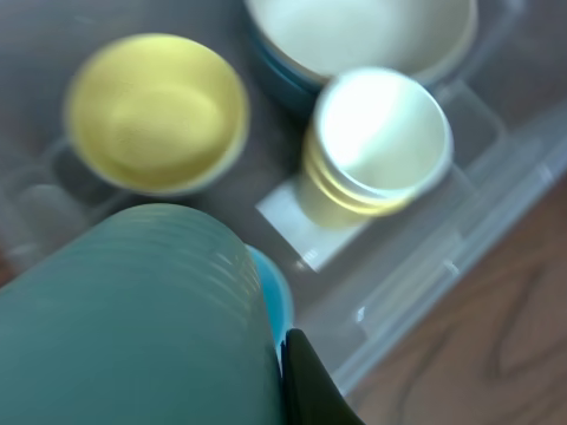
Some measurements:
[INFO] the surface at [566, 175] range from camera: 37.8 cm
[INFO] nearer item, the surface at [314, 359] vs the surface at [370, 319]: The surface at [314, 359]
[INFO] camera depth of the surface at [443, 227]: 34.3 cm
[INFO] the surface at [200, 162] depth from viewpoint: 29.4 cm
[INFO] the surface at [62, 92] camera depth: 32.7 cm
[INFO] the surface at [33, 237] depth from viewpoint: 28.9 cm
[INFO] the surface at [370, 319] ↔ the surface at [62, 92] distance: 32.7 cm
